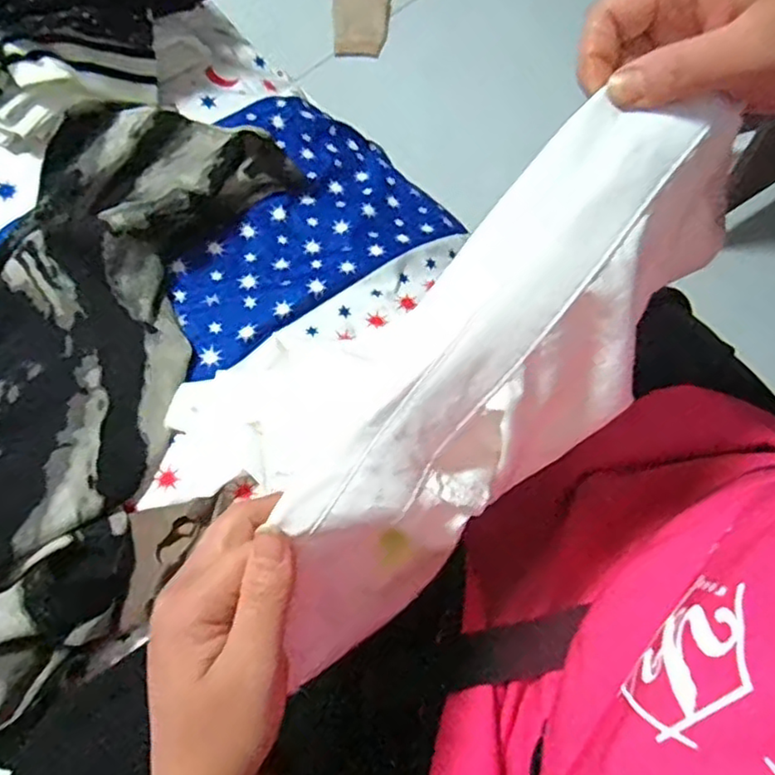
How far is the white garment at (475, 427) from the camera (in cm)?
27.6
